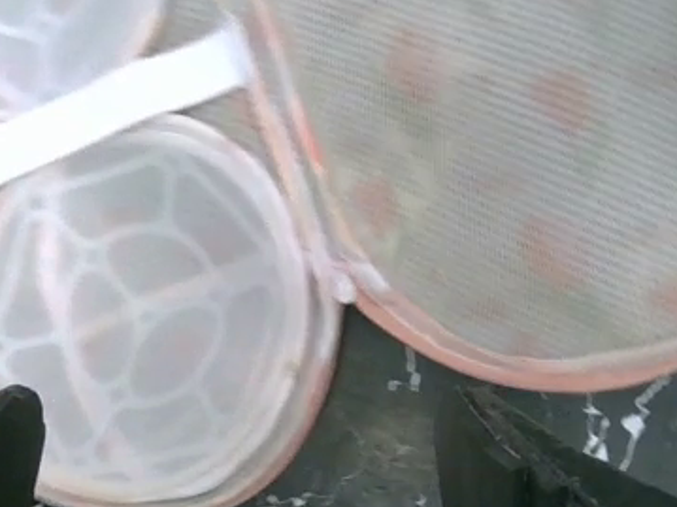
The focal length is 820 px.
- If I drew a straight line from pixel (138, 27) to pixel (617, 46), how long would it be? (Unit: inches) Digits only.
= 6.8
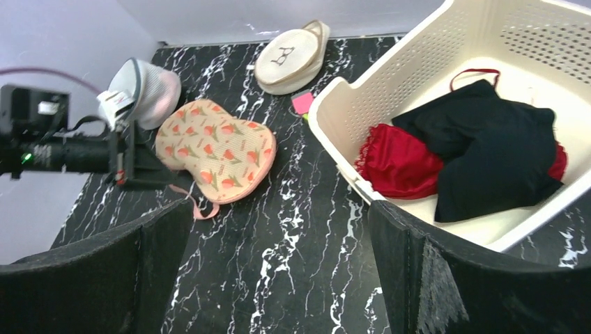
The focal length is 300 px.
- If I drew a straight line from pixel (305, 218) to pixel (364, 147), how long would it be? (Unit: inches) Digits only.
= 6.3
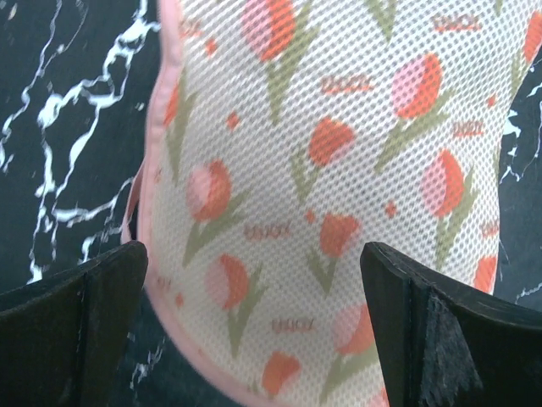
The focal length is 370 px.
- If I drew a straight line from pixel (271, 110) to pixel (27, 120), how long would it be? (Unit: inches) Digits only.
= 6.5
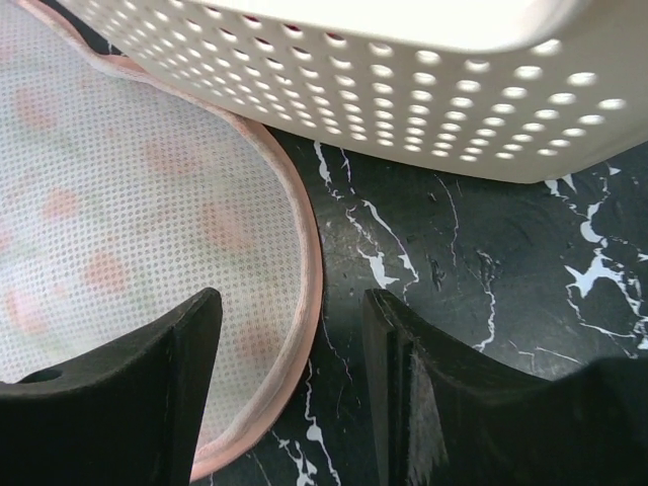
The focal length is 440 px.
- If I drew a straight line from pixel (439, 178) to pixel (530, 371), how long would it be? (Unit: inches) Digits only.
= 3.6
